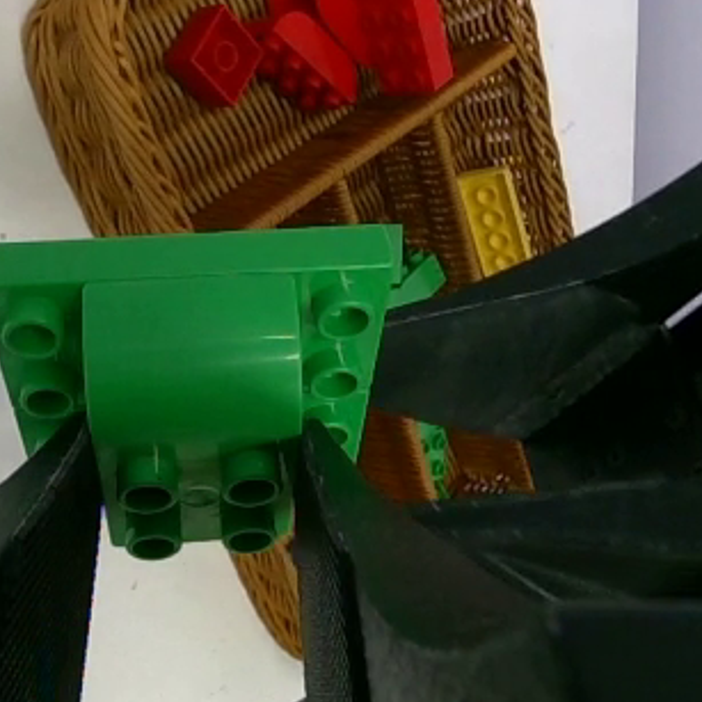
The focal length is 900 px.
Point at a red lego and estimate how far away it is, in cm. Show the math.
Pixel: (216, 53)
Endpoints: (185, 26), (246, 87)
Apparent span = √((246 − 185)² + (87 − 26)²) = 86 px
True span ≈ 3.8 cm
Depth = focal length × true span ÷ apparent span = 900 × 3.8 ÷ 86 = 39.8 cm
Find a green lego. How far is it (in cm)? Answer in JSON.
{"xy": [195, 348], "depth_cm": 12.9}
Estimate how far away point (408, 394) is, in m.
0.21
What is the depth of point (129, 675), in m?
0.43
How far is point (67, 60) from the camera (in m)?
0.34
